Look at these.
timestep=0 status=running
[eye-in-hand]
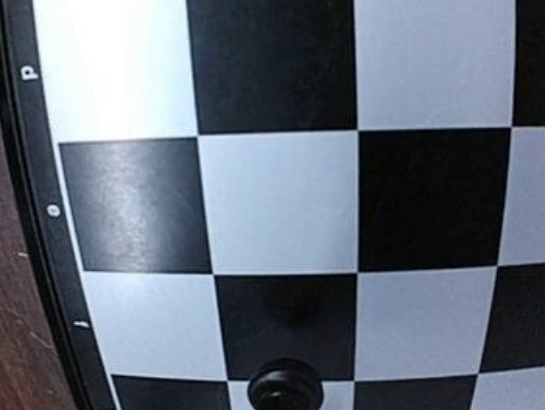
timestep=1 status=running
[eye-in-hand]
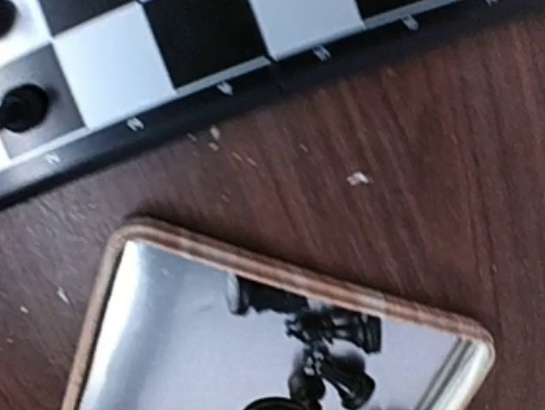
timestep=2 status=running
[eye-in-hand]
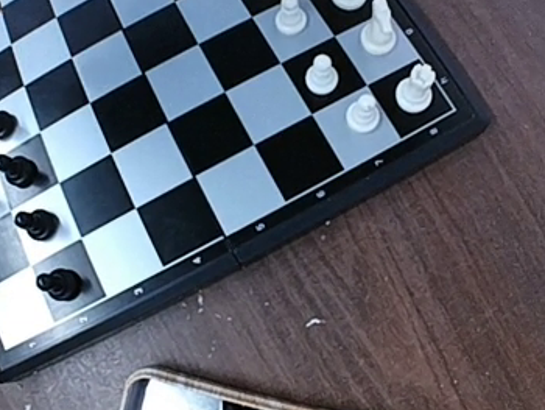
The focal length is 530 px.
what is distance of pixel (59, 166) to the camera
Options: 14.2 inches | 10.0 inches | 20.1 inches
10.0 inches
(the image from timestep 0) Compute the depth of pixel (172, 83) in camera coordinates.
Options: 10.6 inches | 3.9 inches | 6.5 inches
3.9 inches
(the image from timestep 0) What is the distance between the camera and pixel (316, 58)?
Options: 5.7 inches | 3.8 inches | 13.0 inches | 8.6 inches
3.8 inches
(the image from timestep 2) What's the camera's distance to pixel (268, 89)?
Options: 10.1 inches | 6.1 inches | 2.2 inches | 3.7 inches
10.1 inches
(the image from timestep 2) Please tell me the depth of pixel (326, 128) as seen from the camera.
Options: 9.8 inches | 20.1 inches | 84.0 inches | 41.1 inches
9.8 inches
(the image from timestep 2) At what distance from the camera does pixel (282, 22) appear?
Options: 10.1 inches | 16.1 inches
10.1 inches
